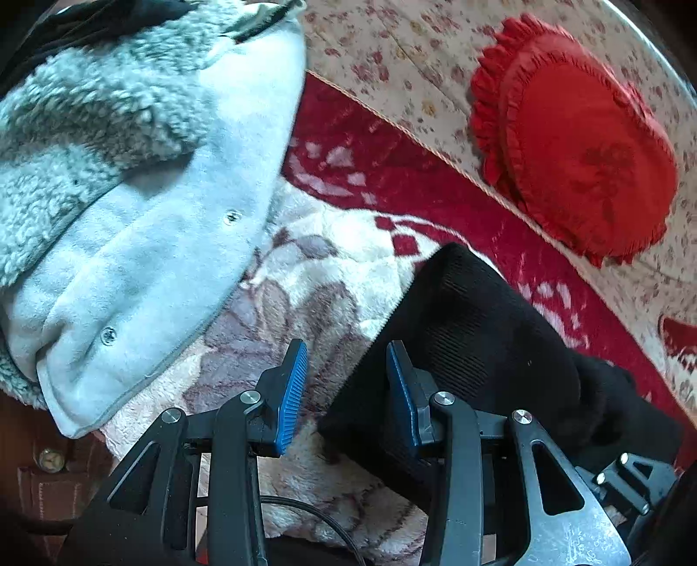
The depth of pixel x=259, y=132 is 18.4 cm.
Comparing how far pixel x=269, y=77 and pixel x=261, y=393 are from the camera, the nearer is pixel x=261, y=393.
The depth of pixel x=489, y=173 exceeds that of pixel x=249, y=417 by 25.8 cm.
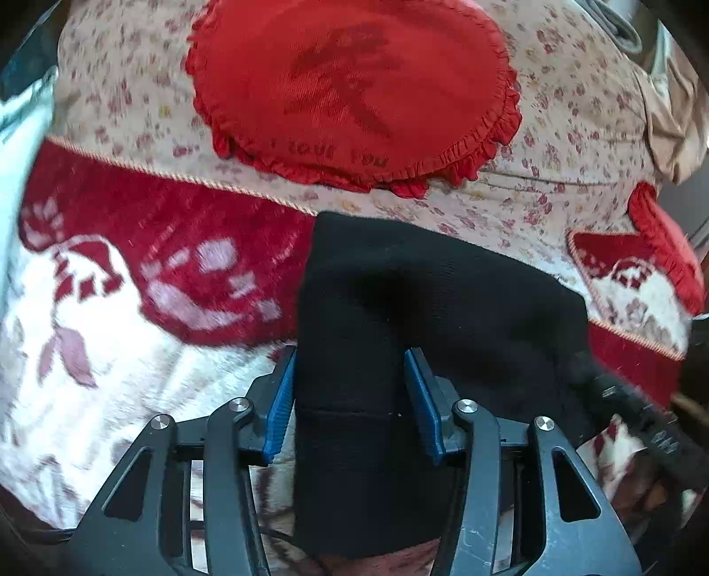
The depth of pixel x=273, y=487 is 11.5 cm.
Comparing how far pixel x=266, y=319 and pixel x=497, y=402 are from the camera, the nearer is pixel x=497, y=402.
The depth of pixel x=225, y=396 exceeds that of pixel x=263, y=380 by 4.0 cm.
